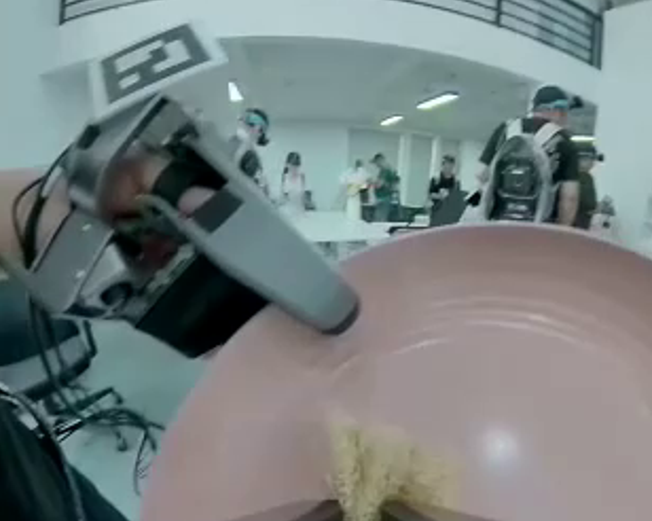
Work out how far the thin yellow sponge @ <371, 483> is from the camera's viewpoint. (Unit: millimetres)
85mm

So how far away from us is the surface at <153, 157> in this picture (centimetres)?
14.3cm

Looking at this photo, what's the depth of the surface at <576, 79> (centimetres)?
300.5cm

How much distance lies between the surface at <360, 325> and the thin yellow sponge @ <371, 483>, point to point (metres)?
0.071m

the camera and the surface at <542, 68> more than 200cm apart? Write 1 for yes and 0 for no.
1

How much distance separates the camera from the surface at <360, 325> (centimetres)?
14.2cm

